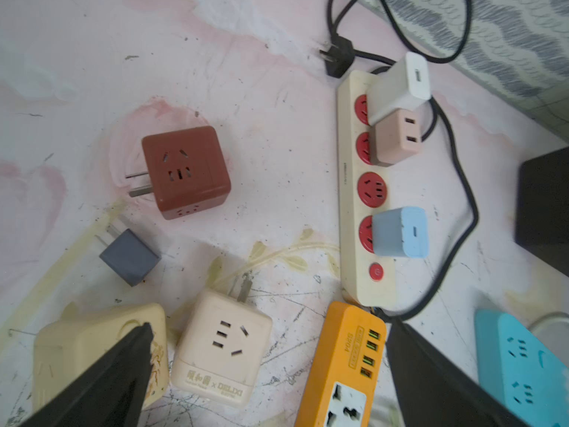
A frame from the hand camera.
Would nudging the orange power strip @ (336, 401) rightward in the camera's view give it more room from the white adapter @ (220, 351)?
yes

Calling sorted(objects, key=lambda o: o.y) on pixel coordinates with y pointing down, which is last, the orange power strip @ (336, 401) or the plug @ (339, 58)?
the orange power strip

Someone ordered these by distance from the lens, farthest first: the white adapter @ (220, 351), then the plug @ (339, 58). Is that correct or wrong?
wrong

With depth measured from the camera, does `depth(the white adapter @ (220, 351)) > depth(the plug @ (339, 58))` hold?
no

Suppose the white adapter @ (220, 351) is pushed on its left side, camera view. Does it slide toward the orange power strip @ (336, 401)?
yes

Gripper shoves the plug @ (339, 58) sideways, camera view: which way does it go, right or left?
right

